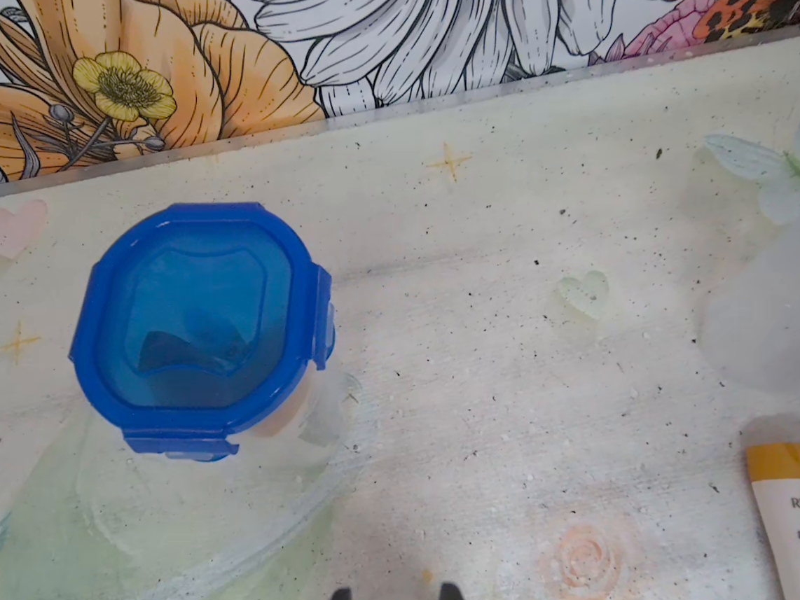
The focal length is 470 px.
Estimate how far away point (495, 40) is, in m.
0.37
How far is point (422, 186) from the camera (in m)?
0.35
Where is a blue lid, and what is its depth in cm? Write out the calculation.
Position in the image: (202, 332)
Opposite edges: (103, 415), (294, 233)
Span in pixels = sqrt((294 - 103)**2 + (415 - 233)**2) = 264 px
Real span ~ 8.4 cm
Distance = focal length * real span / span in pixels = 470 * 8.4 / 264 = 15.0 cm
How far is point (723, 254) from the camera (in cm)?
32.2
